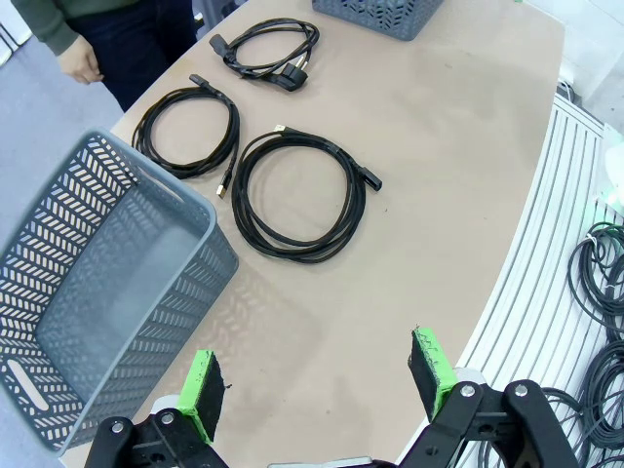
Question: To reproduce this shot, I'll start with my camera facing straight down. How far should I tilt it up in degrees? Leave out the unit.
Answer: 19

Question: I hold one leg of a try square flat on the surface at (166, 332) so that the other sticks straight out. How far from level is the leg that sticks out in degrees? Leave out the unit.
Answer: 0

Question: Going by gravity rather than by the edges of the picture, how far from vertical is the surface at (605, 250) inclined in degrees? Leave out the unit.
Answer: 77

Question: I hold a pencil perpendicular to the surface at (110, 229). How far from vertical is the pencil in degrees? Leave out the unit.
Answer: 2

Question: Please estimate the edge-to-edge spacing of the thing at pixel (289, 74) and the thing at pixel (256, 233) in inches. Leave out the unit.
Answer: 2.6

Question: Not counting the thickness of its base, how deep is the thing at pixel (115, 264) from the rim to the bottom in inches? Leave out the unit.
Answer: 4.7

